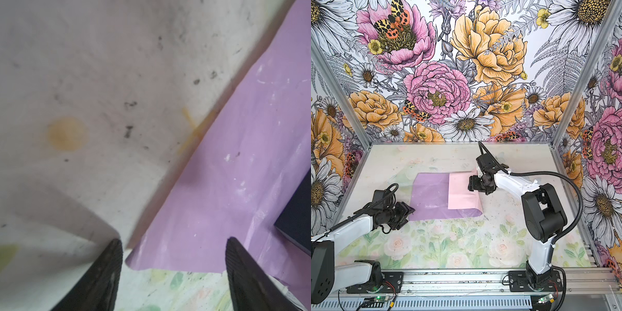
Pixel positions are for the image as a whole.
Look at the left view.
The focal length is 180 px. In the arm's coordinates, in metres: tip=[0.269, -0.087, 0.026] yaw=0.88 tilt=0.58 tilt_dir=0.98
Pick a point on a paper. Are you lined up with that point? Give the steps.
Paper: at (255, 134)
Going straight down, the gripper lands at: (156, 226)
Gap right in the image ≈ 0.083 m
Gap up in the image ≈ 0.043 m
Image right, in the arm's axes = (cos(yaw), sin(yaw)) = (cos(0.88), sin(0.88)) = (0.637, 0.771)
Image up, in the arm's axes = (-sin(yaw), cos(yaw)) = (-0.771, 0.637)
Move = gap right × image right + gap up × image up = 0.083 × (0.637, 0.771) + 0.043 × (-0.771, 0.637) = (0.020, 0.091) m
Target = tip + move = (0.269, -0.087) + (0.020, 0.091) = (0.289, 0.004) m
Distance to move = √(0.020² + 0.091²) = 0.093 m
Lined up (within 0.02 m)? 0.093 ≥ 0.02, so no
